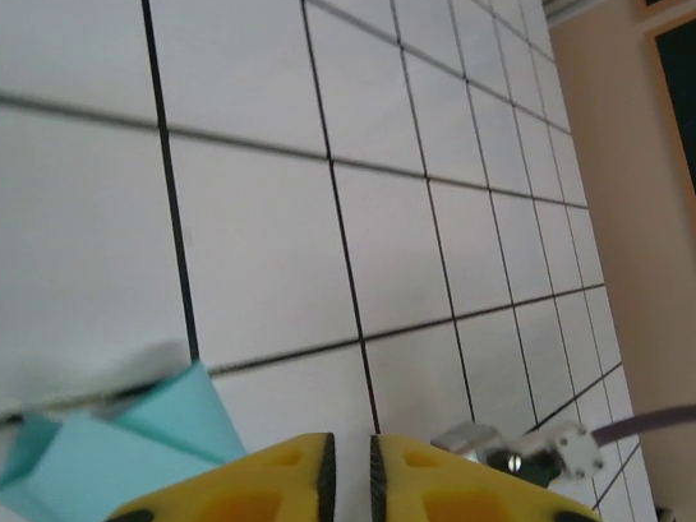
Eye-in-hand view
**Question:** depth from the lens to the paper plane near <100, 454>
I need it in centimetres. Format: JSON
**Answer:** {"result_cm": 14.1}

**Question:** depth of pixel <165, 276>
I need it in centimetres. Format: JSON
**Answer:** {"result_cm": 19.1}

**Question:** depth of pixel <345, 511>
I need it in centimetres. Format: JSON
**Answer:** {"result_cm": 23.4}

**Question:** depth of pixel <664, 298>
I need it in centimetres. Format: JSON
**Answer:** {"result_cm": 65.2}

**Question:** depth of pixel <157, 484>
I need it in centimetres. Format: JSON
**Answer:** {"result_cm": 15.3}

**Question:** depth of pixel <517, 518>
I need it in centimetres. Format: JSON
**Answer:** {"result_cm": 6.1}

